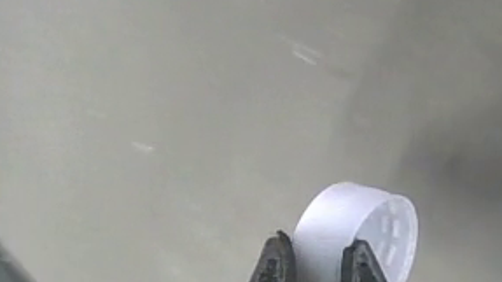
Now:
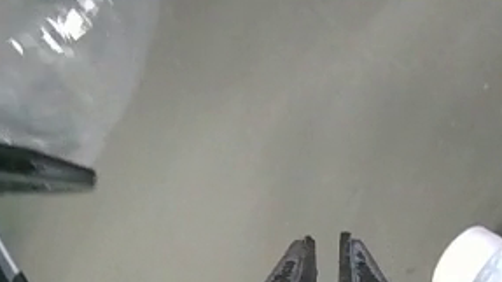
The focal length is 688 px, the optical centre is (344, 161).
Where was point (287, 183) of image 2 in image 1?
out of view
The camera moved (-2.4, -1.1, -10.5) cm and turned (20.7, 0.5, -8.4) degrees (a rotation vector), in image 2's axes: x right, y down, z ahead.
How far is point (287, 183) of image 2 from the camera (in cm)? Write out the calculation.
Same point in image 1: out of view, so can't triangulate
Depth by eye ≈ 31.3 cm
